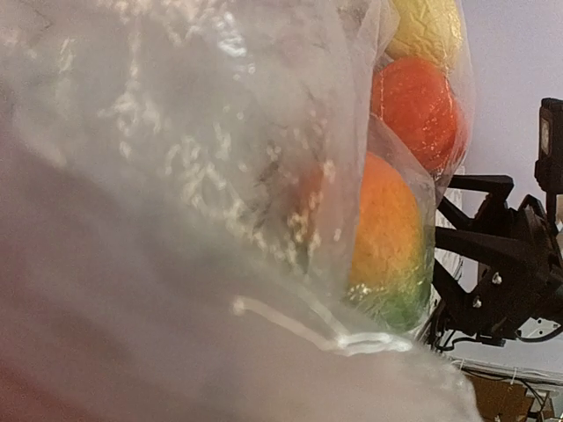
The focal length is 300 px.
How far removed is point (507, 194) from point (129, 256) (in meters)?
0.25

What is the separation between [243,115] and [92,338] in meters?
0.09

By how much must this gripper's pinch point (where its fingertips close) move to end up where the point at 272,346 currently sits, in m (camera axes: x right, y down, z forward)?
(-0.008, 0.005, 0.031)

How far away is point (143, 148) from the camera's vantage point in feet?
0.27

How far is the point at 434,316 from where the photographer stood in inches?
16.12

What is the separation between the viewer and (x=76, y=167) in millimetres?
66

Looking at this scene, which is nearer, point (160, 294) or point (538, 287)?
point (160, 294)

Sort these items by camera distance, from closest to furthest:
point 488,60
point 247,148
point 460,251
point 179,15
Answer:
point 179,15 → point 247,148 → point 460,251 → point 488,60

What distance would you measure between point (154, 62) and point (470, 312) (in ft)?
0.66

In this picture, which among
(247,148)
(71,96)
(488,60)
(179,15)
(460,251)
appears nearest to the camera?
(71,96)

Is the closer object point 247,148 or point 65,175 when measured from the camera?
point 65,175

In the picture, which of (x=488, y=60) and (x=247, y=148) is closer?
(x=247, y=148)

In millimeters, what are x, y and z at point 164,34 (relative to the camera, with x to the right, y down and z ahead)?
(-41, -62, 81)

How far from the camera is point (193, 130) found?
0.10 m

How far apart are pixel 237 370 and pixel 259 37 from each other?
0.14 meters

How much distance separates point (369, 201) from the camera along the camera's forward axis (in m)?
0.12

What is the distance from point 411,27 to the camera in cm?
16.5

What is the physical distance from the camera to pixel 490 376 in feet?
1.86

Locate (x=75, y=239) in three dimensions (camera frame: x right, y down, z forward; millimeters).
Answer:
(-58, 6, 67)

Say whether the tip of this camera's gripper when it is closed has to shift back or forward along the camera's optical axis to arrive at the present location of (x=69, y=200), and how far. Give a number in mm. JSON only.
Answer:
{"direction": "back", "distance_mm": 28}

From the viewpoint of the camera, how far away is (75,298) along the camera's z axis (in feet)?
0.22

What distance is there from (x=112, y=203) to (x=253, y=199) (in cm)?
5.6

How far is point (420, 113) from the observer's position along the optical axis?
171 mm

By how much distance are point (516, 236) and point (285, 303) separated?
159mm

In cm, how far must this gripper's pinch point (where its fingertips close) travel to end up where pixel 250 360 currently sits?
2.8

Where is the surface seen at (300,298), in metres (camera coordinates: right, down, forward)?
(0.006, 0.039, 0.138)

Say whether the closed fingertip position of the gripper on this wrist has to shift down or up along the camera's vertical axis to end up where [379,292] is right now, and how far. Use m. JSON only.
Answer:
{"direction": "up", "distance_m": 0.019}
